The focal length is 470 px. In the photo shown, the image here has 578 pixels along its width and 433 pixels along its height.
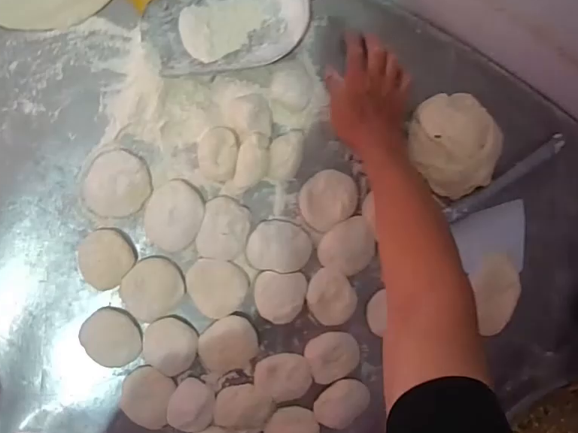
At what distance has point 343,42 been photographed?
0.574 meters

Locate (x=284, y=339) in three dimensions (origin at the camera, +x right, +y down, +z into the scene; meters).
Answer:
(-0.001, 0.152, 0.564)

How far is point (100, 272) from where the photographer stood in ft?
1.662

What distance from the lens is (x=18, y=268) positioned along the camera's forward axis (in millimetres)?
493

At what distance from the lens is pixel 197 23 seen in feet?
1.729

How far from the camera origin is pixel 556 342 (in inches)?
25.59

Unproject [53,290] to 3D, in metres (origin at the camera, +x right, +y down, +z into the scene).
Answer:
(-0.275, 0.095, 0.503)

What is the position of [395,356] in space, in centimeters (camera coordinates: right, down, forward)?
(8.9, 11.1, 35.6)

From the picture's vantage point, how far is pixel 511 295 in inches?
23.86

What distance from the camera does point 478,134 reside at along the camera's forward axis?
0.564m

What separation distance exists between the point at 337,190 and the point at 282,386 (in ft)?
0.800

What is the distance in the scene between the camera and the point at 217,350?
53.6cm

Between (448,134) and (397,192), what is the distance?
152mm

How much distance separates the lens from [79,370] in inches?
19.84
